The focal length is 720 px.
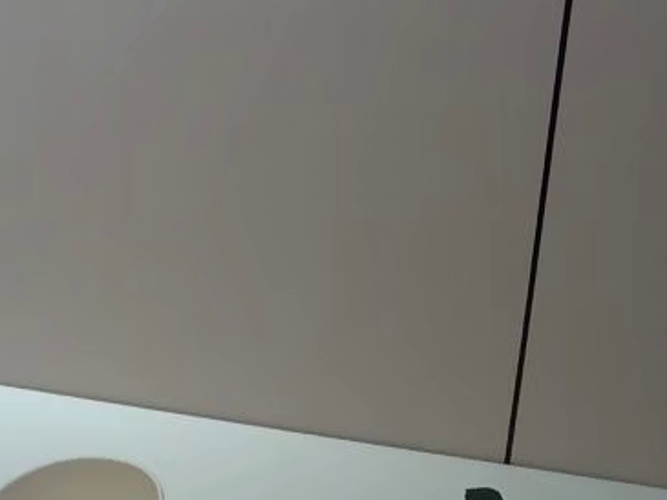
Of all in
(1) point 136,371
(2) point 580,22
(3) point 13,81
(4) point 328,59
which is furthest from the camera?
(1) point 136,371

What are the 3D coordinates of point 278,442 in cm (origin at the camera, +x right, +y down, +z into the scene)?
(-4.6, 16.2, 59.2)

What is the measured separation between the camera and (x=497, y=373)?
542 mm

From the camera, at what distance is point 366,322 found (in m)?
0.555

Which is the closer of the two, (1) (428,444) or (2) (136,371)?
(1) (428,444)

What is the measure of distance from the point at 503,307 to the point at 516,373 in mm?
54

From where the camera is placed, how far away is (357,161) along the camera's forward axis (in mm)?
515

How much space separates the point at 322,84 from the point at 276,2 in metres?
0.061

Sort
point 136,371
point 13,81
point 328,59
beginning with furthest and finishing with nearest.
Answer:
point 136,371
point 13,81
point 328,59

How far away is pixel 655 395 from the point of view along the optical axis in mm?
516

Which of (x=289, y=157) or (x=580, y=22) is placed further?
(x=289, y=157)

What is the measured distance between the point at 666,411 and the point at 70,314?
488mm

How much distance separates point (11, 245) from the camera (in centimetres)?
61.5

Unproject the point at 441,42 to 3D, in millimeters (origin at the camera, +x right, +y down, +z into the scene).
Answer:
(68, -132, 475)

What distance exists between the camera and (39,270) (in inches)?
24.34

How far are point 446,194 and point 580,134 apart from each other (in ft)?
0.305

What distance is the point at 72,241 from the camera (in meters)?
0.600

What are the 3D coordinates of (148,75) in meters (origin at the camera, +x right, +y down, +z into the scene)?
(-0.135, -0.127, 0.532)

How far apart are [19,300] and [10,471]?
160 mm

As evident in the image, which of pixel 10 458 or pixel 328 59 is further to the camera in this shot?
pixel 10 458

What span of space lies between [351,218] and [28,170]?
0.273m

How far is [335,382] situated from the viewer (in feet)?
1.904

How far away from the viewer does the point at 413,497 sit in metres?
0.523
